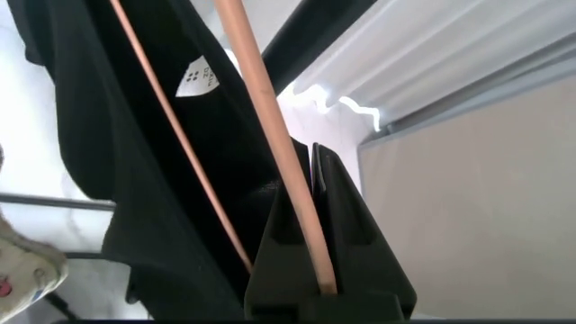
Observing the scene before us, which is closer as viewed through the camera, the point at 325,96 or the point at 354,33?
the point at 354,33

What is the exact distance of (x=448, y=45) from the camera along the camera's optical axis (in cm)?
109.6

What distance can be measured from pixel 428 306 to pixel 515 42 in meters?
1.05

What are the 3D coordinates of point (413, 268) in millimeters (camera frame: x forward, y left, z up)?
(1210, -544, -452)

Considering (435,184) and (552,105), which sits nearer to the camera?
(552,105)

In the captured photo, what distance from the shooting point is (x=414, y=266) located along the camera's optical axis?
1.21m

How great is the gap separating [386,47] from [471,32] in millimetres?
290

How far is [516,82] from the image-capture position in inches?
43.86

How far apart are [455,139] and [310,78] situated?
68.1 centimetres

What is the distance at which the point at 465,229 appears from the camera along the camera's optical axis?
3.509 feet

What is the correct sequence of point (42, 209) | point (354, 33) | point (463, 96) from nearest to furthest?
point (42, 209), point (354, 33), point (463, 96)

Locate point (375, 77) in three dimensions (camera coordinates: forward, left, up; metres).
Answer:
(1.334, -0.421, 0.385)

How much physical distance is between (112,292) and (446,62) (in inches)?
58.34

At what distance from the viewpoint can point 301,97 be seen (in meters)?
1.49

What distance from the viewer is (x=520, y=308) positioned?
890mm

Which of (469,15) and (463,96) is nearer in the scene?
(469,15)

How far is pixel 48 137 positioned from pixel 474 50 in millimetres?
1527

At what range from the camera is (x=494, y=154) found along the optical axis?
3.417 feet

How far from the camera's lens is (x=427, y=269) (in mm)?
1157

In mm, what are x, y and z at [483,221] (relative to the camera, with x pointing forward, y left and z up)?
(1024, -714, -217)

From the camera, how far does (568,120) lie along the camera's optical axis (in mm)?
887

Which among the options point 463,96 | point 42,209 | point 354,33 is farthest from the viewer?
point 463,96

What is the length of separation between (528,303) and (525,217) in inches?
10.34
